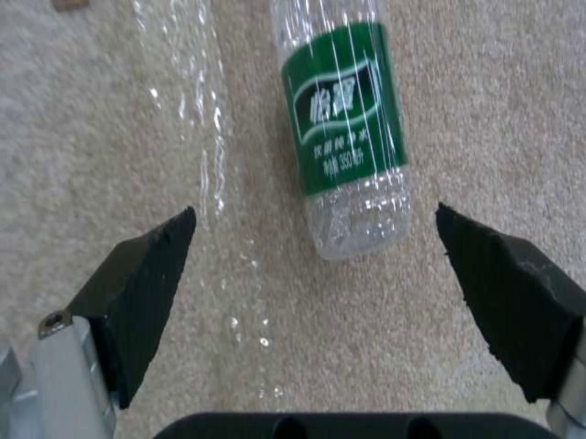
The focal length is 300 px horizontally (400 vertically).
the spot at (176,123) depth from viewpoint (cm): 16.6
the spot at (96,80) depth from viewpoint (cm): 15.5
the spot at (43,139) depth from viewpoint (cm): 14.8
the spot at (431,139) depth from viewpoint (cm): 21.8
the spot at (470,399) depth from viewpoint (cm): 23.4
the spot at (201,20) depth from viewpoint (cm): 16.9
